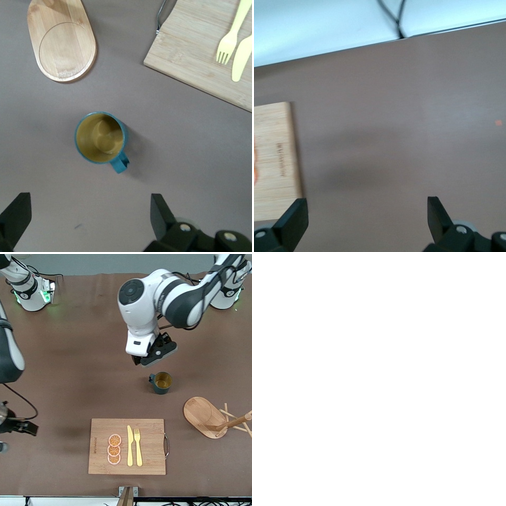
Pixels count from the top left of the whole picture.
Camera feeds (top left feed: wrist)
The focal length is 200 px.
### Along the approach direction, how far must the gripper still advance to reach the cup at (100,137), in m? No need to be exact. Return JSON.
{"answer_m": 0.26}

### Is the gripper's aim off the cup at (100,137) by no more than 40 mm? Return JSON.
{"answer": true}

